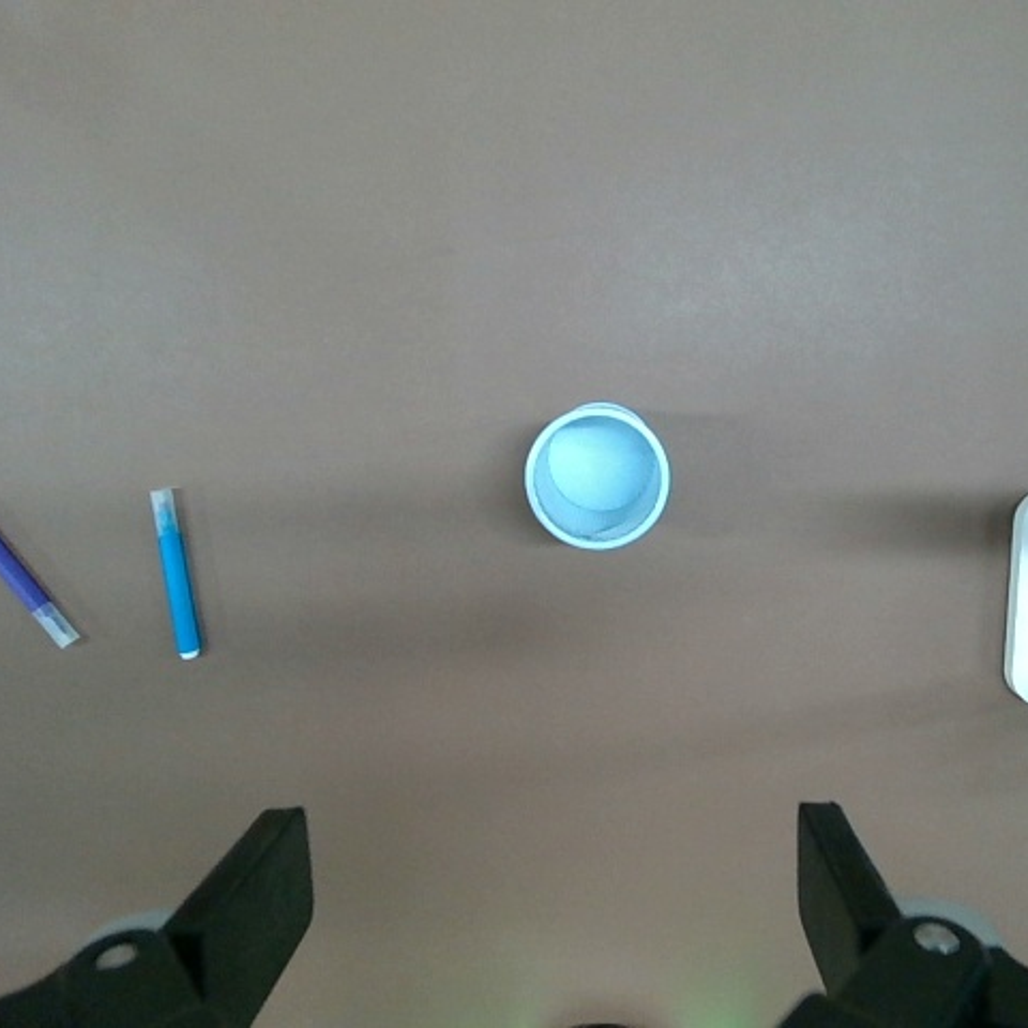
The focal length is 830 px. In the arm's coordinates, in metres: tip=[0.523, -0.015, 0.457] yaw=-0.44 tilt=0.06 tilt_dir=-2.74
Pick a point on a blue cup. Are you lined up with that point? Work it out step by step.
Blue cup: pixel (598, 478)
Spot straight below the gripper: (615, 499)
Offset right in the image ≈ -0.013 m
Offset up in the image ≈ 0.015 m
Image right, in the arm's axes = (cos(yaw), sin(yaw)) = (cos(-0.44), sin(-0.44)) = (0.905, -0.426)
Image up, in the arm's axes = (-sin(yaw), cos(yaw)) = (0.426, 0.905)
Move = offset right · image right + offset up · image up = -0.013 · (0.905, -0.426) + 0.015 · (0.426, 0.905) = (-0.005, 0.019) m
Target = tip + move = (0.523, -0.015) + (-0.005, 0.019) = (0.518, 0.004) m
Length of the move = √((-0.005)² + 0.019²) = 0.01965 m
Lined up (within 0.02 m)? 0.01965 < 0.02, so yes
